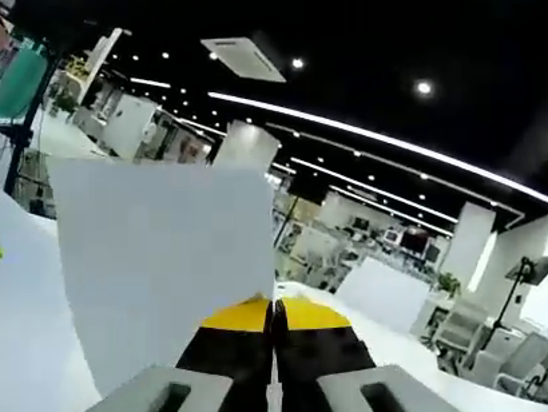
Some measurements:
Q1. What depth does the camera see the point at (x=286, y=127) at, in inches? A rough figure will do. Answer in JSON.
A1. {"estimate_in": 198}

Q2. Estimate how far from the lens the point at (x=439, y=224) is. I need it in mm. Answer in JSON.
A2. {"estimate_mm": 4929}

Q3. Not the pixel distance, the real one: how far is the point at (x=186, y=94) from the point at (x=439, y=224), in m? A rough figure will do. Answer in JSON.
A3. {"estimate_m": 5.53}

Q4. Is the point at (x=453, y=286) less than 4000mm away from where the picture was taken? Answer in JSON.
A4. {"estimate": true}

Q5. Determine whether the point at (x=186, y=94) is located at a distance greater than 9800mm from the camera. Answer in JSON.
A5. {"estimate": false}

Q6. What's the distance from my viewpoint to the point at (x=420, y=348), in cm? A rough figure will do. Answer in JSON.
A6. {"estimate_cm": 53}

